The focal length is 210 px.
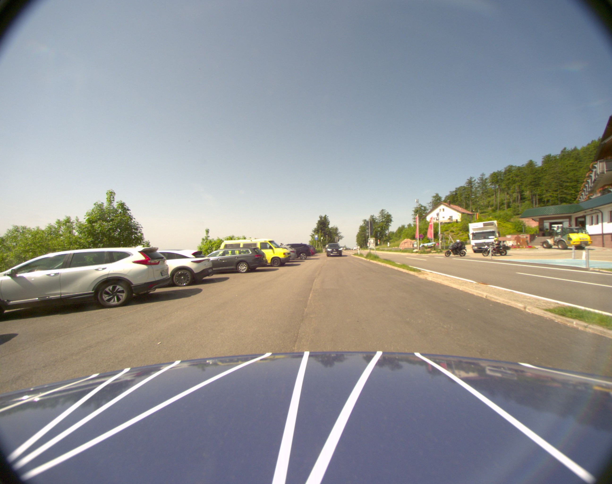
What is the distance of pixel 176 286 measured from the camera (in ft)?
28.1

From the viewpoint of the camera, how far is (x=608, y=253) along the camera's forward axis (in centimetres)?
1904

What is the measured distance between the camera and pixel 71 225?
11.9 m

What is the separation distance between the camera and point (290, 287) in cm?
812

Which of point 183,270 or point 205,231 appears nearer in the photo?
point 183,270

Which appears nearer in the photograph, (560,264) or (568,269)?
(568,269)

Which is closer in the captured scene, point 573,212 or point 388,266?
point 388,266

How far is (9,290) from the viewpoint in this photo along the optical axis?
17.0ft

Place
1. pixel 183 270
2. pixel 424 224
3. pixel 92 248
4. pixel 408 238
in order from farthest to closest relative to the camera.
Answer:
pixel 424 224 → pixel 408 238 → pixel 92 248 → pixel 183 270

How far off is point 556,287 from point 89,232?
2020 centimetres

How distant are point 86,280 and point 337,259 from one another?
17.9 m

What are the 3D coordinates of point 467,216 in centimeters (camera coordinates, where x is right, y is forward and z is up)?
(4726, 6348, 836)

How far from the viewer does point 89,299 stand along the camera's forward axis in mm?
5569

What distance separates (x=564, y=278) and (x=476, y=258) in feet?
39.0

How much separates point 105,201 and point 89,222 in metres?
1.58

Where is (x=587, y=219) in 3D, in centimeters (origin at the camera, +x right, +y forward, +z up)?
(3496, 2681, 307)

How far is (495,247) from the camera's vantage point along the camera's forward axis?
2098 centimetres

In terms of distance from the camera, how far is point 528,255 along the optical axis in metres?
20.6

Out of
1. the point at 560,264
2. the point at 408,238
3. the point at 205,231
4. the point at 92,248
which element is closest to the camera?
the point at 92,248

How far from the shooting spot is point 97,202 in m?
12.2

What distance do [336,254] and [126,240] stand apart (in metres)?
18.6

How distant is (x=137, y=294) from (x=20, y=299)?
239 cm

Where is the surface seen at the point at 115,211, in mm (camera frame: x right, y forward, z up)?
(-11371, 12752, 1974)
